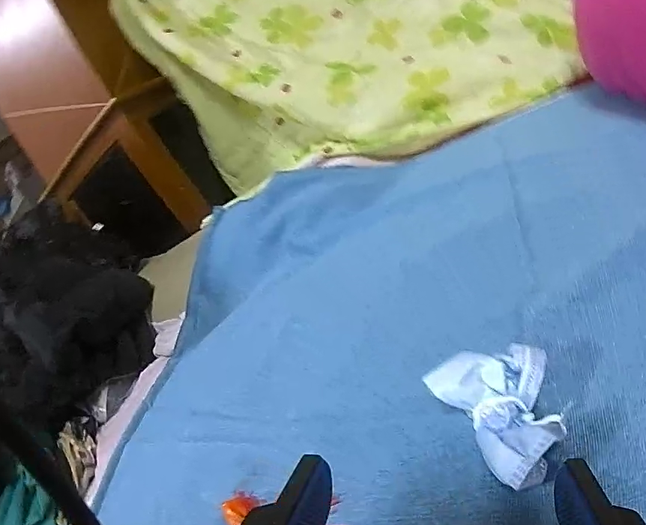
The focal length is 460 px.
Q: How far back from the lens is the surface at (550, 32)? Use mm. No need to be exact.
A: 696
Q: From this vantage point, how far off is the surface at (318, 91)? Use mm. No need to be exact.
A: 887
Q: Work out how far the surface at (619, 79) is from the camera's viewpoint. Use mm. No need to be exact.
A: 424
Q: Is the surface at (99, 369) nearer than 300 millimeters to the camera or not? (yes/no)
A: no
